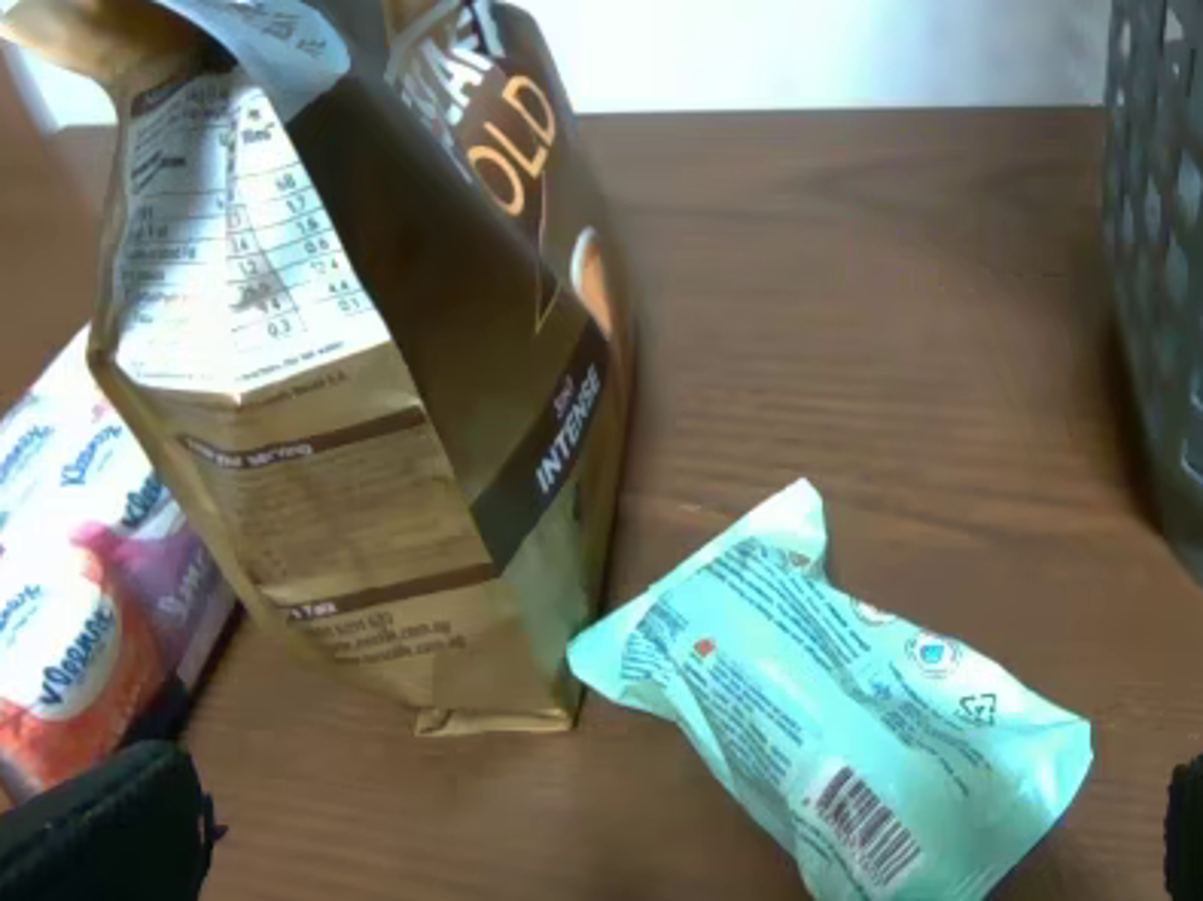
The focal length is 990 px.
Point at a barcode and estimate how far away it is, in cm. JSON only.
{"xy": [875, 841], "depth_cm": 20.5}
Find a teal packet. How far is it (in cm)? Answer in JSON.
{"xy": [903, 765], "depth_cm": 21.3}
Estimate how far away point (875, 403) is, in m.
0.375
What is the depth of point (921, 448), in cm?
35.3
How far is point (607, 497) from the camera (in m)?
0.305
